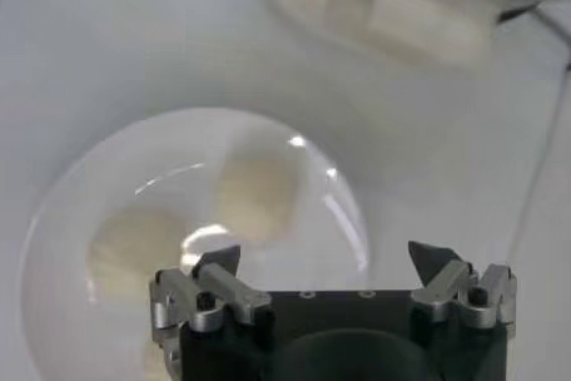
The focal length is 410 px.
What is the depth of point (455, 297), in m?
0.157
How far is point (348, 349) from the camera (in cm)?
13.1
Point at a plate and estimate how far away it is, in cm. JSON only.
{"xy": [207, 179], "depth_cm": 38.8}
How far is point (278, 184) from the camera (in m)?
0.405
